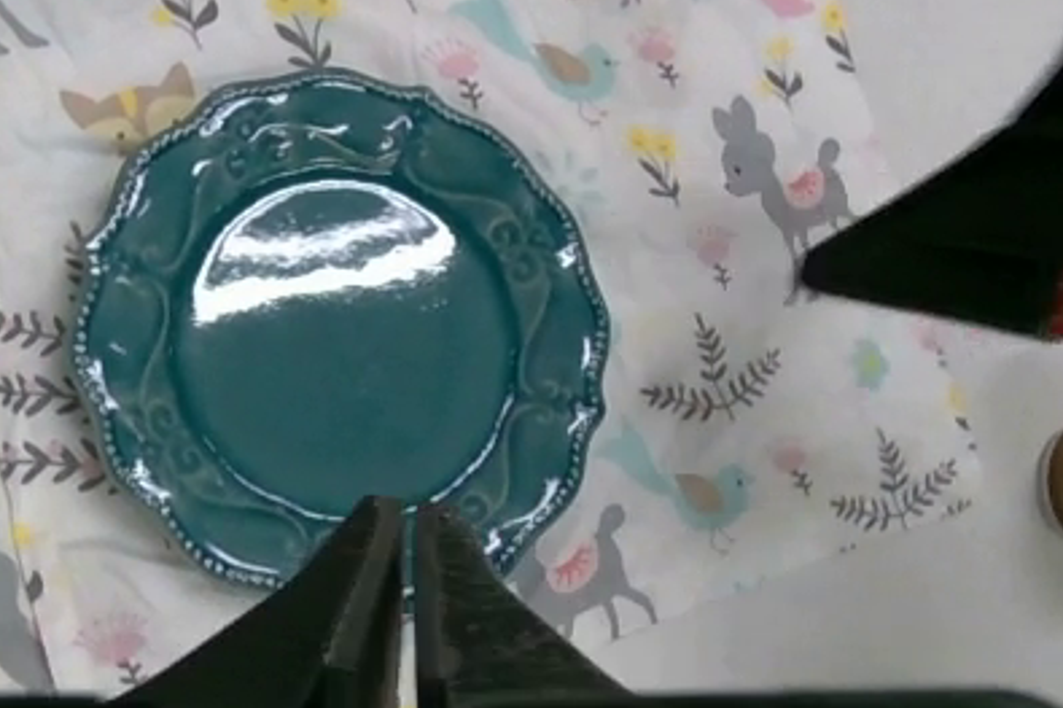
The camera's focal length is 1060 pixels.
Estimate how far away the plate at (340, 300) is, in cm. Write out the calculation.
Actual span ≈ 20.3 cm
Opposite edges: (72, 344), (604, 306)
Span in pixels = √((604 - 72)² + (344 - 306)²) = 533 px
Distance = focal length × actual span / span in pixels = 1060 × 20.3 / 533 = 40.4 cm
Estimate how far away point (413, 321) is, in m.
0.412
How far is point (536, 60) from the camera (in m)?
0.449
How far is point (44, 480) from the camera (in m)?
0.360
